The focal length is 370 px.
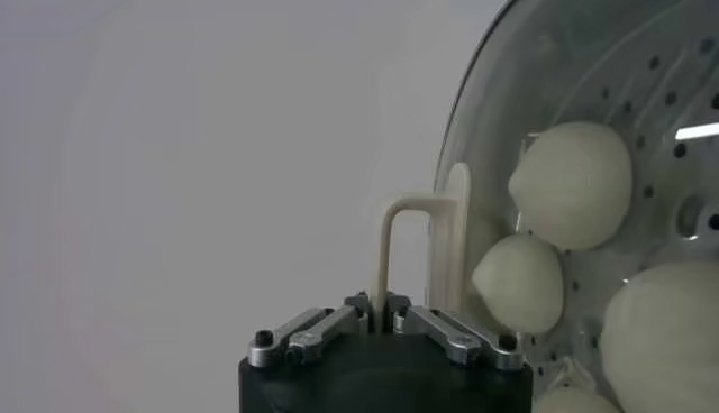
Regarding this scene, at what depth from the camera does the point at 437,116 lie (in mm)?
484

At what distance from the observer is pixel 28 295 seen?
0.515 m

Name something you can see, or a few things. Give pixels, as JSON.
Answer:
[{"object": "perforated tray", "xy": [663, 135]}]

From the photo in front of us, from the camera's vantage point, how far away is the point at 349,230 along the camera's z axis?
513mm

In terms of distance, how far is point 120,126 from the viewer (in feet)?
1.497

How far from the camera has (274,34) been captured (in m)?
0.451

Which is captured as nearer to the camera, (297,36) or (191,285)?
(297,36)

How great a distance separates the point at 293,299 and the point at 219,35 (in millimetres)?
352

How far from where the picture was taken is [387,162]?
1.644 feet

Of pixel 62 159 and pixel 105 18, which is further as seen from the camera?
pixel 62 159

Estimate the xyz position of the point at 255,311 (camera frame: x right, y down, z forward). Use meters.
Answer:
(-0.150, 0.146, 0.523)

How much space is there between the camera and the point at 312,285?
20.44 inches

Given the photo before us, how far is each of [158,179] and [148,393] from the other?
314mm

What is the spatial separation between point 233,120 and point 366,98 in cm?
17.9

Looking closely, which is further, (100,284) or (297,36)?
(100,284)

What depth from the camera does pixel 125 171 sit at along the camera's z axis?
48.4 centimetres

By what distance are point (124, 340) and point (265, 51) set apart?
1.488 feet

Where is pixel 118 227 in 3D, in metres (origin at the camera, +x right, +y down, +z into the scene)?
(-0.336, 0.027, 0.508)
